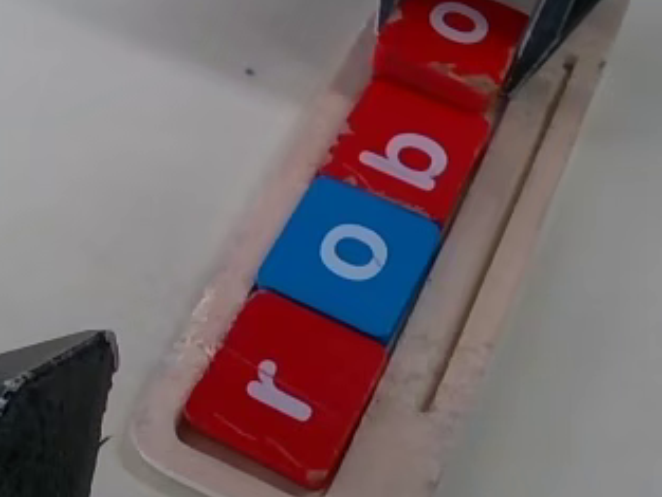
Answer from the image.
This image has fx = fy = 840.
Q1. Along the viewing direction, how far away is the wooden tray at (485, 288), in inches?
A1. around 7.2 inches

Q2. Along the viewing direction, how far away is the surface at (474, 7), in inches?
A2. around 8.3 inches

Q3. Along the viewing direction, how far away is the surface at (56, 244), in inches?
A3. around 7.5 inches

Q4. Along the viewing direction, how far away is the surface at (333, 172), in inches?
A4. around 7.5 inches

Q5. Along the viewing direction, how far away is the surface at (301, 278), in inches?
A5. around 6.9 inches

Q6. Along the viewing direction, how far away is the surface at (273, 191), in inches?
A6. around 7.7 inches

